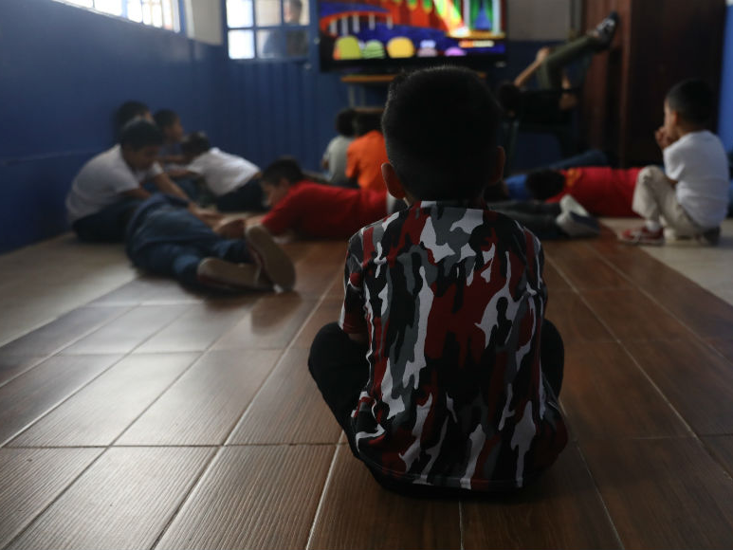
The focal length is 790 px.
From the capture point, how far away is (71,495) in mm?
1279

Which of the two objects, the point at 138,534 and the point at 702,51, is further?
the point at 702,51

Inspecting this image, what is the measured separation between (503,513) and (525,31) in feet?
19.2

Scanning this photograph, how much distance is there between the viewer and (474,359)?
3.53ft

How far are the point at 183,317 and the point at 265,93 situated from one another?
14.2 feet

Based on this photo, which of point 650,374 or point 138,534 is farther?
point 650,374

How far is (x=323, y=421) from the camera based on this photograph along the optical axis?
153cm

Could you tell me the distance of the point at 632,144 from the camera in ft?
15.9

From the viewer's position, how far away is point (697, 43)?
466 cm

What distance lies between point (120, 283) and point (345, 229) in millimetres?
1145

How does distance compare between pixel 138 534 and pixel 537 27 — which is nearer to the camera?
pixel 138 534

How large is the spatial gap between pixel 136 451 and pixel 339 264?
1754 mm

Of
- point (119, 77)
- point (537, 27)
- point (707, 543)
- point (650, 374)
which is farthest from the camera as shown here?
point (537, 27)

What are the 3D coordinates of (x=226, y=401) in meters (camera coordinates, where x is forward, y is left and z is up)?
(1.67, 0.29, -0.26)

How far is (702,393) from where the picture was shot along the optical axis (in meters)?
1.59

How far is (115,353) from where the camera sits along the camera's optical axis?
2.04 metres

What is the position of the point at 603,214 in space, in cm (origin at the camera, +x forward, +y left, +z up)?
(401, -122, 31)

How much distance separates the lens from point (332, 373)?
4.20 feet

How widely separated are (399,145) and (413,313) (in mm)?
232

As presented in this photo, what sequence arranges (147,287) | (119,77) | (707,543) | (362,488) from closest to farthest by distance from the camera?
(707,543), (362,488), (147,287), (119,77)

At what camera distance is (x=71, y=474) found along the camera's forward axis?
135cm

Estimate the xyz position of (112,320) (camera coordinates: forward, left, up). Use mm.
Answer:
(2374, 745, -133)

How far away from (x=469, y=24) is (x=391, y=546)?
541cm
